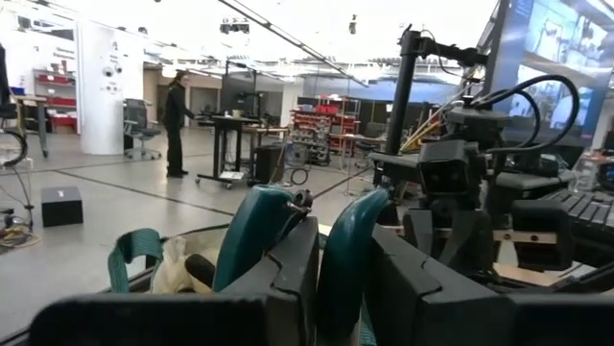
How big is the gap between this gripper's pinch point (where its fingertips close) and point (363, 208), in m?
0.02

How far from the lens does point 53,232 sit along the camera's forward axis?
7.882ft

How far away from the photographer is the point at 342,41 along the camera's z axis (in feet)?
17.05

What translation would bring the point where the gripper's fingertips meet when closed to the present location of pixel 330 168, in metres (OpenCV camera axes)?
(0.350, -0.140, 5.315)

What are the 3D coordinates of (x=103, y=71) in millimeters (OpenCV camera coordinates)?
(-3127, -1571, 4652)

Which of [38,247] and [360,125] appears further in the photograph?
[360,125]

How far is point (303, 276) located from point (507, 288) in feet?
1.68

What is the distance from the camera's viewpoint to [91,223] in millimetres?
2615

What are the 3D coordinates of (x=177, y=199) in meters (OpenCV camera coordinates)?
(-1.462, 0.262, 3.411)

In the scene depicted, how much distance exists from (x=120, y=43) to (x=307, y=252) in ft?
19.55

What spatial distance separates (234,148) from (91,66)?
2502 millimetres

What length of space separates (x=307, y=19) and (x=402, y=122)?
4.68 metres

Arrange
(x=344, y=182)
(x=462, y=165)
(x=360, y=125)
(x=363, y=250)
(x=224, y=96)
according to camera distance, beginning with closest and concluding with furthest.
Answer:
(x=363, y=250), (x=462, y=165), (x=224, y=96), (x=344, y=182), (x=360, y=125)

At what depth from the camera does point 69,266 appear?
1990 millimetres

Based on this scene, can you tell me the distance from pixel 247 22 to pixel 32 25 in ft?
10.83

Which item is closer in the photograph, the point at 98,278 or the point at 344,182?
the point at 98,278

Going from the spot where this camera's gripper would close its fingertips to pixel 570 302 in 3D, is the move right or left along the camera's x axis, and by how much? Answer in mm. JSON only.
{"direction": "right", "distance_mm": 20}

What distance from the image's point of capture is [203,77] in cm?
539.6

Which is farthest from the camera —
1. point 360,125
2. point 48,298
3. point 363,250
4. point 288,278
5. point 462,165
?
point 360,125

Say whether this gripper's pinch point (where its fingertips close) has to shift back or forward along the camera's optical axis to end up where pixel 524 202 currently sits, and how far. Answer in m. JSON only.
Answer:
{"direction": "forward", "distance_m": 0.165}

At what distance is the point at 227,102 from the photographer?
401.6cm

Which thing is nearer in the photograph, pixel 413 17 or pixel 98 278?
pixel 98 278

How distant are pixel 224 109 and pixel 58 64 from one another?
329.5 cm

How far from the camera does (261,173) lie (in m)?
4.27

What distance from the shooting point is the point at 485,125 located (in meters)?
0.32

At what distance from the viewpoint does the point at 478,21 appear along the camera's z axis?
4.32 meters

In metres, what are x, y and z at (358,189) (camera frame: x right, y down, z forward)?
(0.681, 0.199, 4.369)
